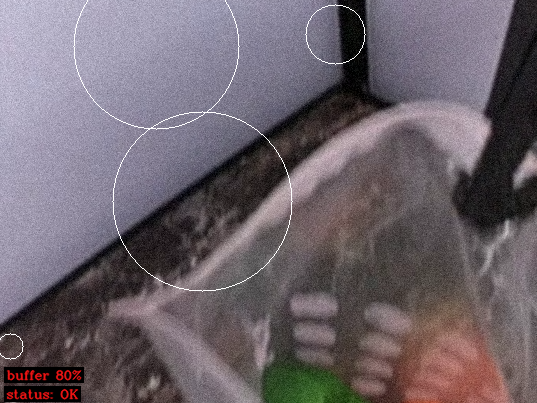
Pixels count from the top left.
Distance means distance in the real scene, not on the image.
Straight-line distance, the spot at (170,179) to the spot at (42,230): 17 cm.
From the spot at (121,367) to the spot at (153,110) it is 28 cm.
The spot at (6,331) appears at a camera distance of 54 cm.
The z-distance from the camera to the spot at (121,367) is 49 cm.
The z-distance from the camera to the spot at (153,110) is 60 cm.
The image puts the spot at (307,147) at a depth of 67 cm.
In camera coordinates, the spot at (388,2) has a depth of 68 cm.
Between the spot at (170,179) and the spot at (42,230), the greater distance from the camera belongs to the spot at (170,179).
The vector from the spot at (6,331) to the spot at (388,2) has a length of 64 cm.
